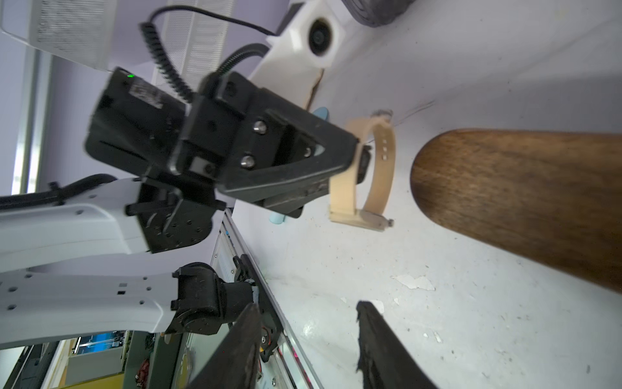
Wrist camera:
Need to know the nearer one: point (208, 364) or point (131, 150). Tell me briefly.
Weighing point (208, 364) against point (131, 150) for camera distance, the nearer is point (208, 364).
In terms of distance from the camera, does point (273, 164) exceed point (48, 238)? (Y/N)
N
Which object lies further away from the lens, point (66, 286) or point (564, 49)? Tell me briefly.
Between point (66, 286) and point (564, 49), the one lying at greater depth is point (66, 286).
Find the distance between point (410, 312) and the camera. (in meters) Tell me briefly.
Point (410, 312) has a depth from the camera of 0.196 m.
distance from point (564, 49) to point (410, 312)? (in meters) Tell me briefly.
In the real scene, point (564, 49) and point (410, 312) are separated by 0.212 m, point to point.
